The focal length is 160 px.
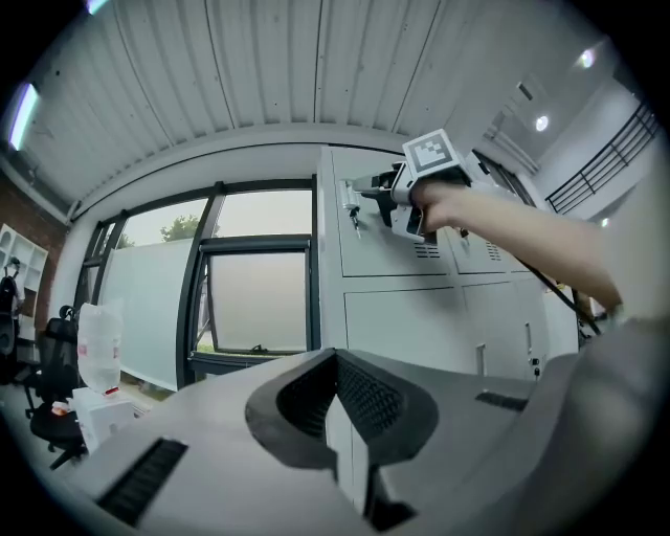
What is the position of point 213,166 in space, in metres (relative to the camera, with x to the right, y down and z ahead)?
(-1.148, -0.982, 1.127)

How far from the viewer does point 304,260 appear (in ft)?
3.898

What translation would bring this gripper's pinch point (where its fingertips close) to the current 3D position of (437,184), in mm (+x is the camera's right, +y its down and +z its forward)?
(133, -170, 67)

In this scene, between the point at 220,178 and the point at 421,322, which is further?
the point at 220,178

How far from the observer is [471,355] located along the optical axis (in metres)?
0.269

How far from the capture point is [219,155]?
105.4 cm

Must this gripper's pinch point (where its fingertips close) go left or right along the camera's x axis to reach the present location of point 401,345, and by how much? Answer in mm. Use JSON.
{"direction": "right", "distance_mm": 120}

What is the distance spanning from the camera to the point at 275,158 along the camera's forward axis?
1189mm

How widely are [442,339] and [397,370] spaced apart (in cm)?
30.1

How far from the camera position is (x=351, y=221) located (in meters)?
0.349

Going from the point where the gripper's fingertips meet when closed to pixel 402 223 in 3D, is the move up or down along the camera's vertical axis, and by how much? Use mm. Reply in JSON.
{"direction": "up", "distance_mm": 125}

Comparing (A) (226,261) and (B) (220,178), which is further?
(B) (220,178)

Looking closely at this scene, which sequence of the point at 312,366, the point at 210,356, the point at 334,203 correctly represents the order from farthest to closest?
the point at 210,356 → the point at 334,203 → the point at 312,366

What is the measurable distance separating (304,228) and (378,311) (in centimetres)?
111.1

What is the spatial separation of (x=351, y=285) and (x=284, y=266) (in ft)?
3.147

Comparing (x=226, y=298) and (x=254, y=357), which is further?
(x=226, y=298)

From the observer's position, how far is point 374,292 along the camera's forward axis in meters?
0.299

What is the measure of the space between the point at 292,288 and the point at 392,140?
1.548 meters

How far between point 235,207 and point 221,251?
493 millimetres

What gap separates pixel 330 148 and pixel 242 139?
1.178 m

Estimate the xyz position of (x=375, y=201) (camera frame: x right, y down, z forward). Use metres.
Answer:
(0.107, -0.175, 0.378)

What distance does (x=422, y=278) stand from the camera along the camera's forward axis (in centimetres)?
31.9

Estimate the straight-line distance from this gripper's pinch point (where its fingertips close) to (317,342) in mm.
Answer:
962

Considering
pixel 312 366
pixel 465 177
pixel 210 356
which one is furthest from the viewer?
pixel 210 356

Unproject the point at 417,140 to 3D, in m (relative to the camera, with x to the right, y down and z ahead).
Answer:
(0.119, -0.185, 0.173)

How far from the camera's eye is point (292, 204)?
1342 millimetres

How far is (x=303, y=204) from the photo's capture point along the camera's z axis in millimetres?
1351
